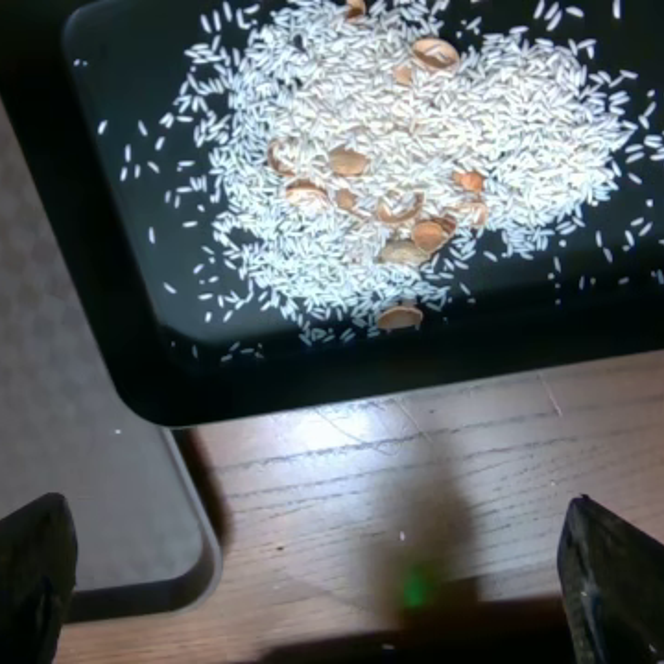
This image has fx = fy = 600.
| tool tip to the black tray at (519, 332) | 192 millimeters |
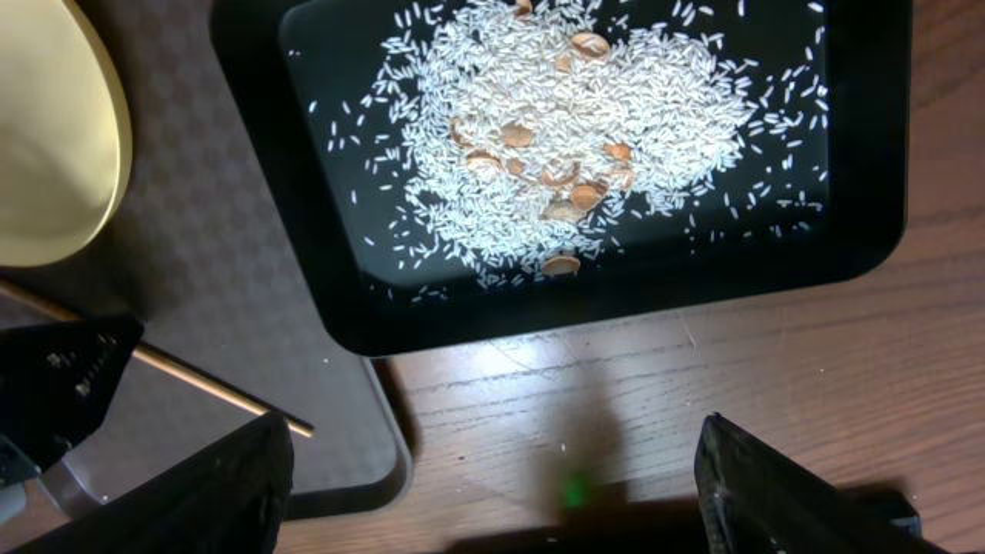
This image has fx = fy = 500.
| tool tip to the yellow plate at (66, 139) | 328 millimeters |
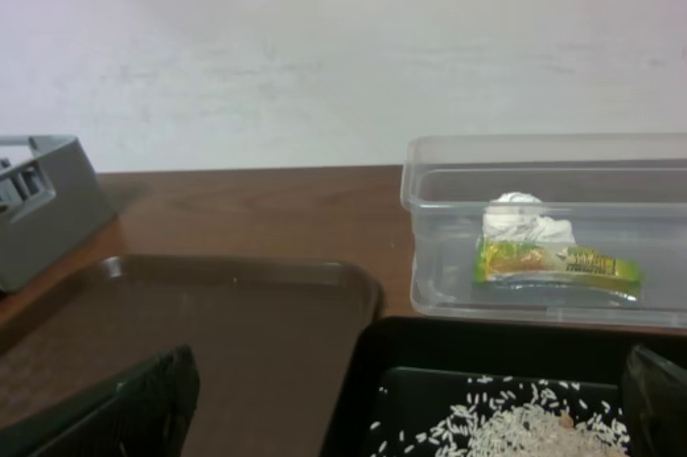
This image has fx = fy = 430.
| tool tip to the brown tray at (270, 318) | 285 millimeters |
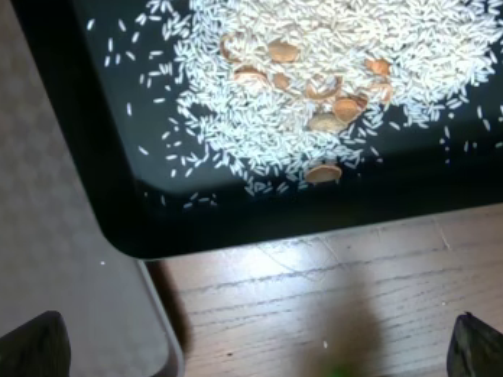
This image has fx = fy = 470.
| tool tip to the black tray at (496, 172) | 207 millimeters |
